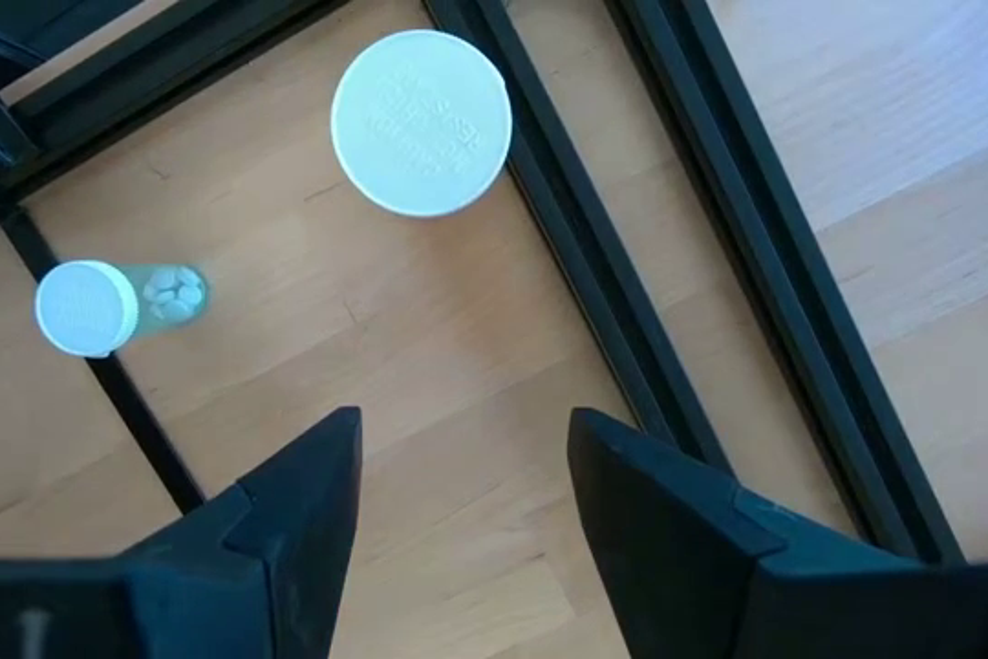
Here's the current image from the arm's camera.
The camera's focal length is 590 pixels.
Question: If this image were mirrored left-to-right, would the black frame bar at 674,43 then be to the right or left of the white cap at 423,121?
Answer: Left

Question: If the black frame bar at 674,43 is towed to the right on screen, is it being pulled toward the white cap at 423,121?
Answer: No

